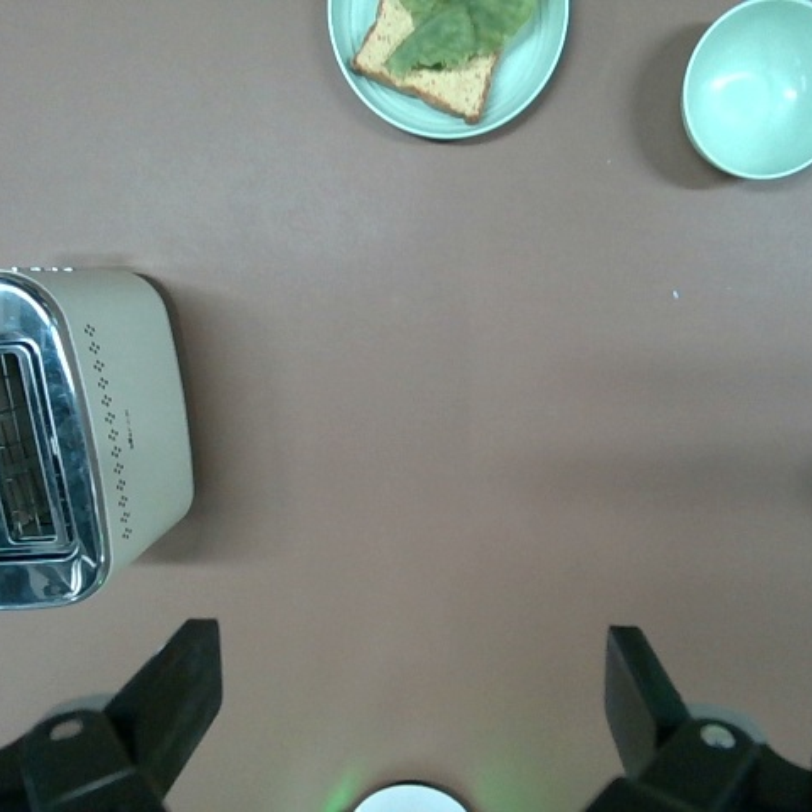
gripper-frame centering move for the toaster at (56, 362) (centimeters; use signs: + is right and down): (-26.6, -7.2)
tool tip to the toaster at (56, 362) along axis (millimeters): 293
